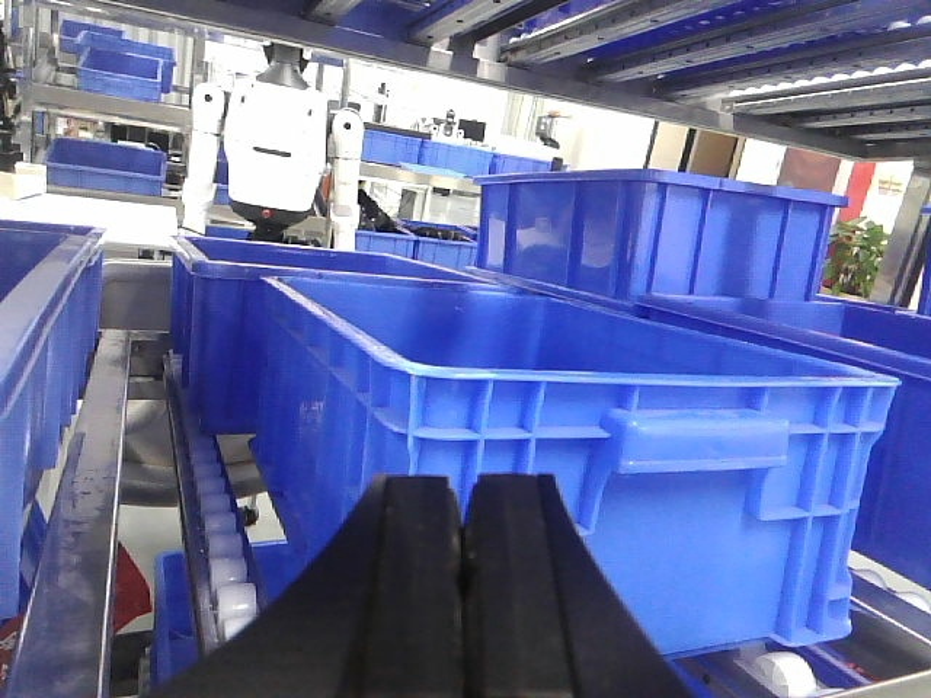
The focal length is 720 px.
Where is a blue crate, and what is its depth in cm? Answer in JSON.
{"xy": [706, 466], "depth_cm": 35.6}
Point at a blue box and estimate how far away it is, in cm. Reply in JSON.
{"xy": [613, 233], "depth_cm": 87.4}
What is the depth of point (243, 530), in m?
0.50
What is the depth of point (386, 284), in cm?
73.5
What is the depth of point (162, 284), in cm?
100.6
